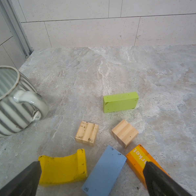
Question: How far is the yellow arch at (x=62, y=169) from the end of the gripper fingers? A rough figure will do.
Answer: approximately 7 cm

